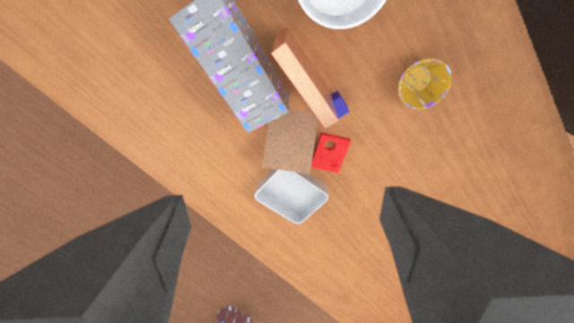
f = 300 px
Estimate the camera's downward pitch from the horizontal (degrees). About 58 deg
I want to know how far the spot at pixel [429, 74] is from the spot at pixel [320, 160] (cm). About 24 cm
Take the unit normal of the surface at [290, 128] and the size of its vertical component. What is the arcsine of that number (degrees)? About 63 deg
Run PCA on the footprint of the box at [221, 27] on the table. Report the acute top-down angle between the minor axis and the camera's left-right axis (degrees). About 31 deg
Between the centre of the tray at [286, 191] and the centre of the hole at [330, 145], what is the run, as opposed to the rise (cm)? About 13 cm
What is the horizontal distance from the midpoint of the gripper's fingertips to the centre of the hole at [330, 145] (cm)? About 21 cm
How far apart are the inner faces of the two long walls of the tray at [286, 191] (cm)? About 10 cm
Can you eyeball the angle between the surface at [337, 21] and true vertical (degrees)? About 9 deg
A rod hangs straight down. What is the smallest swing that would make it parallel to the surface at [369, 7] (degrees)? About 9 deg
